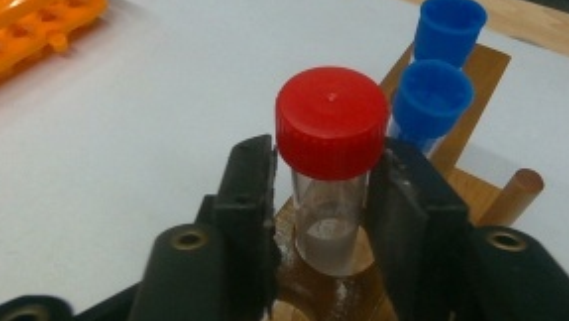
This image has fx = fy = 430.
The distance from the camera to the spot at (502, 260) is 2.5 in.
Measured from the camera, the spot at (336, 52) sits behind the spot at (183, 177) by 2.7 in.
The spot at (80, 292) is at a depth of 7.5 in.
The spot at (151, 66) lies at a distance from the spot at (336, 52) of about 5.0 in.
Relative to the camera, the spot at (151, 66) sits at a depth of 11.3 in.
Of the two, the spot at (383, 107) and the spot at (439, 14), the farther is the spot at (439, 14).
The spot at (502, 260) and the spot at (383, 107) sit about 1.1 in from each other.
